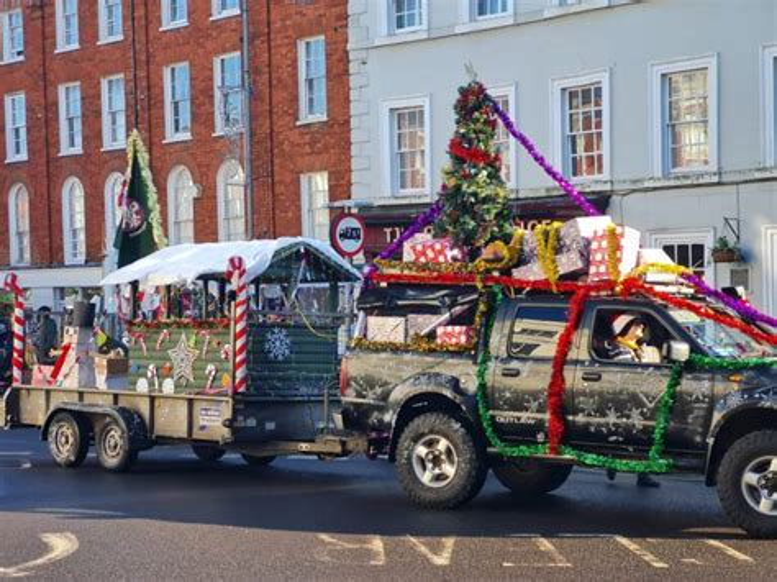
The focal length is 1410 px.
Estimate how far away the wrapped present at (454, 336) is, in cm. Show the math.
Opposite edges: (436, 335), (473, 335)
Physical size ≈ 32.7 cm
Size in the image = 473 − 436 = 37 px
Distance = focal length × physical size ÷ size in the image = 1410 × 32.7 ÷ 37 = 1246.1 cm
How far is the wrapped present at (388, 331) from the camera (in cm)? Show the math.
Opposite edges: (366, 328), (406, 329)
Physical size ≈ 36.0 cm
Size in the image = √((406 − 366)² + (329 − 328)²) = 40 px
Distance = focal length × physical size ÷ size in the image = 1410 × 36.0 ÷ 40 = 1269.0 cm
